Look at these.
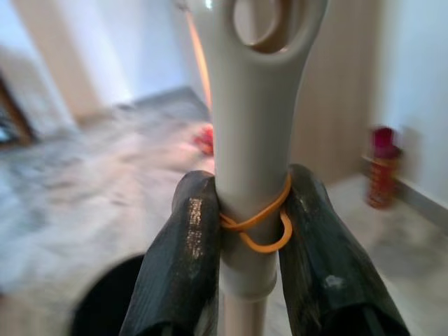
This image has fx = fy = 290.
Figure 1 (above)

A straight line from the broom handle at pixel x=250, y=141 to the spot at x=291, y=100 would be 13 mm long.
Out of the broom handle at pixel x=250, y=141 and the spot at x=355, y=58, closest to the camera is the broom handle at pixel x=250, y=141.
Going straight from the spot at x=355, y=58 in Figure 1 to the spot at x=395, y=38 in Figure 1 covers 123 mm.
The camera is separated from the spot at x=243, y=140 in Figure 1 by 68 mm.
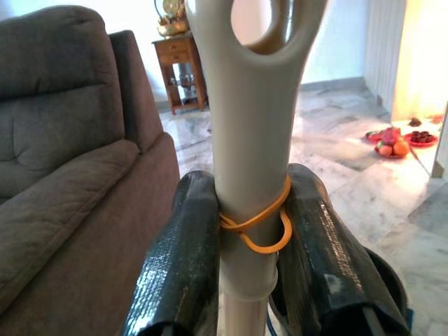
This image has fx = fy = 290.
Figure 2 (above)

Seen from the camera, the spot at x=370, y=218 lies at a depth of 1194 mm.
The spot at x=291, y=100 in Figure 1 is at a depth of 65 mm.
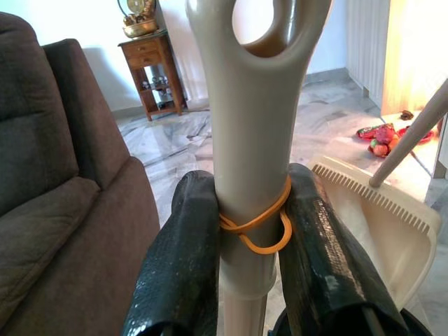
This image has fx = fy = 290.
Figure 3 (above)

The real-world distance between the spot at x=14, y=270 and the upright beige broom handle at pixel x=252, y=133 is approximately 595 mm.
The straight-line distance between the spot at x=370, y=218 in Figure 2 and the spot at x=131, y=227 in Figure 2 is 943 mm.
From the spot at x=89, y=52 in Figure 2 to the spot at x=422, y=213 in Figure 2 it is 1355 mm.
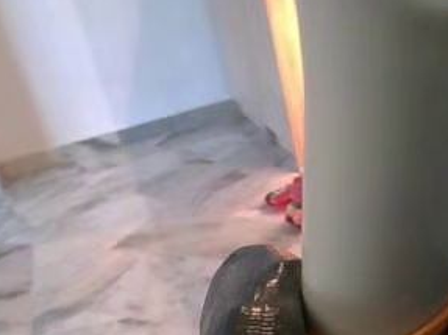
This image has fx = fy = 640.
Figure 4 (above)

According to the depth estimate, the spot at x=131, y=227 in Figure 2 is 864 mm from the camera.
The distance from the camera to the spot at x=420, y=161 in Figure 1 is 949 mm.
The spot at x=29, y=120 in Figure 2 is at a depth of 872 mm.
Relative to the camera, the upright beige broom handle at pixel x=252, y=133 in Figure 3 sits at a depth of 67 mm.
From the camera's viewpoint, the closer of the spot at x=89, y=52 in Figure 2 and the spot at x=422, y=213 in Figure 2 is the spot at x=89, y=52 in Figure 2.
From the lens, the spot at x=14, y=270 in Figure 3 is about 493 mm away.
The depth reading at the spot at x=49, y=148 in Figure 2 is 863 mm.
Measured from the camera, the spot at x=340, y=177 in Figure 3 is 450 mm away.
